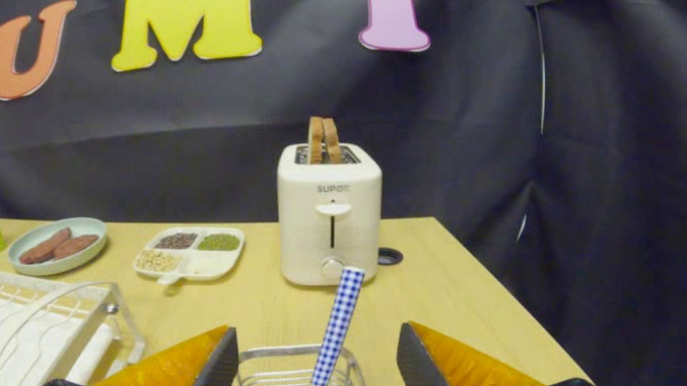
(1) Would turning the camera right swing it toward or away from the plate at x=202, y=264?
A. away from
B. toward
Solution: A.
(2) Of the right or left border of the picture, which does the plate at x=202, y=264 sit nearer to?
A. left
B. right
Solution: A.
